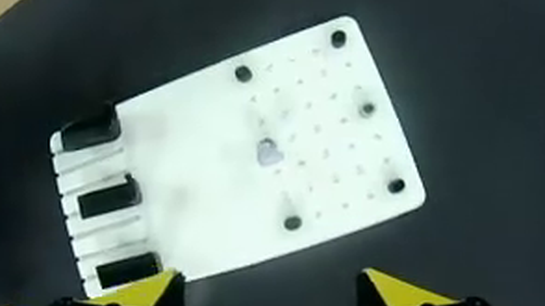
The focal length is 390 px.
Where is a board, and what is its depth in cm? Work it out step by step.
Position in the image: (327, 188)
Endpoints: (193, 72), (263, 260)
Apparent span = sqrt((263 - 193)^2 + (260 - 72)^2) = 201 px
Physical span ≈ 16.0 cm
Distance = focal length * physical span / apparent span = 390 * 16.0 / 201 = 31.0 cm
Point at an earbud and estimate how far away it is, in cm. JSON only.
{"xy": [267, 151], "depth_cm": 26.8}
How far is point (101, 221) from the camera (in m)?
0.307
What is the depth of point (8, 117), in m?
0.347
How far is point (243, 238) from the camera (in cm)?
29.0
